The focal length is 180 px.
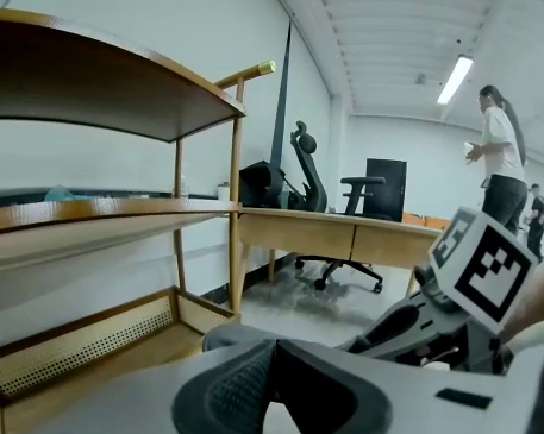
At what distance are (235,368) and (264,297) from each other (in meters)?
0.892

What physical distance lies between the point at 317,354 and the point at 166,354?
1.795ft

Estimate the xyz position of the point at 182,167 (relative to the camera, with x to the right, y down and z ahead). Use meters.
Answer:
(-0.412, -0.243, 0.790)

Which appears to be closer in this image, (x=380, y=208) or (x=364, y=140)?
(x=380, y=208)

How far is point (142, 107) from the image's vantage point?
303 mm

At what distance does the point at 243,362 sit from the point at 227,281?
80.5cm

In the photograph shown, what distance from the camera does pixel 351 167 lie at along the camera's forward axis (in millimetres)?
3880

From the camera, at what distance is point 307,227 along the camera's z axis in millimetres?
585

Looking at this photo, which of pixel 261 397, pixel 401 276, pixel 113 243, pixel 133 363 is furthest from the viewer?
pixel 401 276

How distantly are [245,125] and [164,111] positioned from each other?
956 millimetres

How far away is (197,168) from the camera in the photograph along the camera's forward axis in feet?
2.846

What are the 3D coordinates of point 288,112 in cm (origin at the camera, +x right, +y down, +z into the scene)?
(16.1, -103.5, 168.4)

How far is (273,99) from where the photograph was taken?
4.946ft

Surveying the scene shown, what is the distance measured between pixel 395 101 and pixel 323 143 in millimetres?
2352

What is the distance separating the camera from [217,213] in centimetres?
34.7

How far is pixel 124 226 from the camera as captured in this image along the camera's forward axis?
201mm

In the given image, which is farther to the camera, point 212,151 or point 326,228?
point 212,151

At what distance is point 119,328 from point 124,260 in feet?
0.683

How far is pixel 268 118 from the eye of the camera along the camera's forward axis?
1.466 meters

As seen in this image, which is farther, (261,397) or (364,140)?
(364,140)

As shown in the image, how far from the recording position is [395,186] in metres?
1.598

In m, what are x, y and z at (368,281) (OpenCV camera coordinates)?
(0.742, 0.470, 1.207)

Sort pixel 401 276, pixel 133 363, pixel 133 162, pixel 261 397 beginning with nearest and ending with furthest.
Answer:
pixel 261 397, pixel 133 363, pixel 133 162, pixel 401 276
